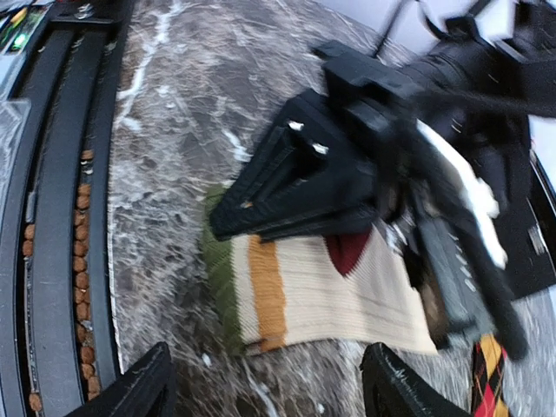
end effector lateral offset to the black edge rail at column 53, row 321: 10cm left
TCP to the black edge rail at column 53, row 321 along tool axis: 1cm
distance from fingertips to the bundled striped sock at column 282, row 294: 6cm
